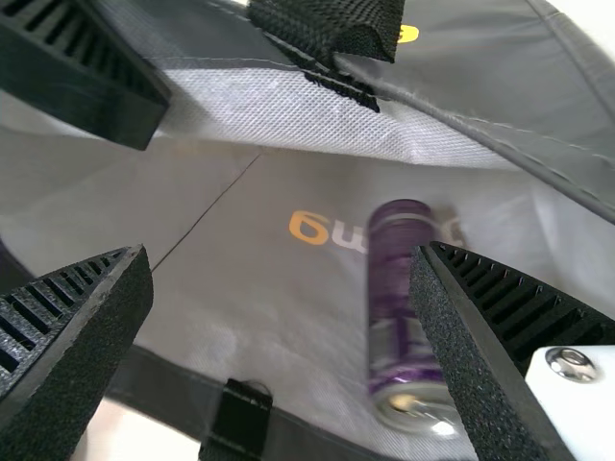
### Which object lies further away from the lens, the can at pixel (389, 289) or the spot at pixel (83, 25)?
The can at pixel (389, 289).

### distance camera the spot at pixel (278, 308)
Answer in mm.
Approximately 289 millimetres.

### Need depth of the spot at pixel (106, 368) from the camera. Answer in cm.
Approximately 8.6 centimetres.

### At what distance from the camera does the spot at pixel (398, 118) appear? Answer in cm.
Approximately 13.0 centimetres.

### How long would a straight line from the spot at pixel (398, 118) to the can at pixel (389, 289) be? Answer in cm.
Approximately 14.1 centimetres.

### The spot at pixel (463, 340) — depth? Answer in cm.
Approximately 7.8 centimetres.

